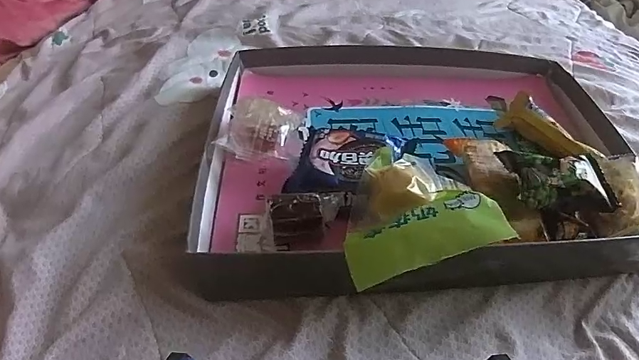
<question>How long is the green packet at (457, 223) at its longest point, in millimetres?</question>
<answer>About 77 mm</answer>
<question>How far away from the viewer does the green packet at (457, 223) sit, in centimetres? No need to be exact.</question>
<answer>About 19 cm</answer>
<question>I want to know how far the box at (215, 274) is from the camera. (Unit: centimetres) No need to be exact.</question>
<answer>About 21 cm</answer>
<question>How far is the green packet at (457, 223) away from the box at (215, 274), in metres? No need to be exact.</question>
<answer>About 0.12 m</answer>
